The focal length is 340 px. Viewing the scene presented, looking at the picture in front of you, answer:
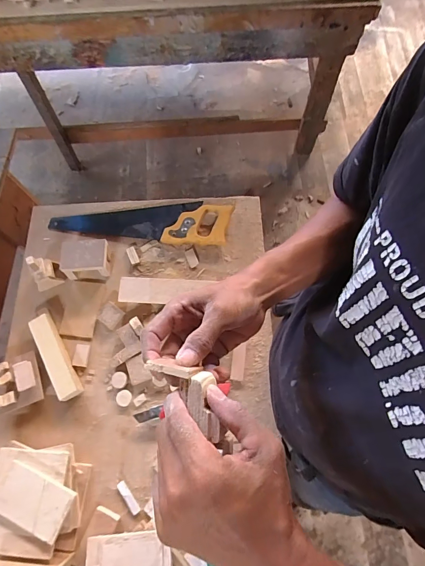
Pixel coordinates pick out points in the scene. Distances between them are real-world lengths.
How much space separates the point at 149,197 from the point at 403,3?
178.2 centimetres

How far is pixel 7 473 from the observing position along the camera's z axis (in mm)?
554

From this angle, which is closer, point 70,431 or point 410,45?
point 70,431

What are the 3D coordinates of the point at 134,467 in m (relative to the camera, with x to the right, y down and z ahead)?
(-0.136, 0.316, 0.607)

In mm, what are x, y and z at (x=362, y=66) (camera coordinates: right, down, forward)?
(782, -1134, 1748)

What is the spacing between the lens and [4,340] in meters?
1.41

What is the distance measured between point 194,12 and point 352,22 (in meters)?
0.51

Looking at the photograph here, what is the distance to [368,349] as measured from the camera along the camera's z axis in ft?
1.01

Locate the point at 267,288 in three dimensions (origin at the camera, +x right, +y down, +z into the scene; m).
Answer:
(0.059, 0.005, 0.373)

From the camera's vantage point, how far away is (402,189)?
264mm

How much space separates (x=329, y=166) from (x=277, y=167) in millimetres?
238

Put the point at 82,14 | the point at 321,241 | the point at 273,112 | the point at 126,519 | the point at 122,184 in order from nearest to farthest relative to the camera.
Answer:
the point at 321,241
the point at 126,519
the point at 82,14
the point at 122,184
the point at 273,112

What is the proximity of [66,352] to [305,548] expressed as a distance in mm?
538

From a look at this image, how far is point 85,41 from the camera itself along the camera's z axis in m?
1.08

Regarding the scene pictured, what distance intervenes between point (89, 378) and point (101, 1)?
111.2 centimetres

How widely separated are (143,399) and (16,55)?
4.053 ft

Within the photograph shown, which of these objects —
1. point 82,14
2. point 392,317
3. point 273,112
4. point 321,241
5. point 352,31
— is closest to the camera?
point 392,317

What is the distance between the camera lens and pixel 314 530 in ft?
3.98

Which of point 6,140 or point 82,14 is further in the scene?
point 82,14

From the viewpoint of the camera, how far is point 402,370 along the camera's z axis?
270 mm

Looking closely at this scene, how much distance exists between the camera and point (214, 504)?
9.04 inches

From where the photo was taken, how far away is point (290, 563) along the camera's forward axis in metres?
0.24

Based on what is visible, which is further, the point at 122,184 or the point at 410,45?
the point at 410,45
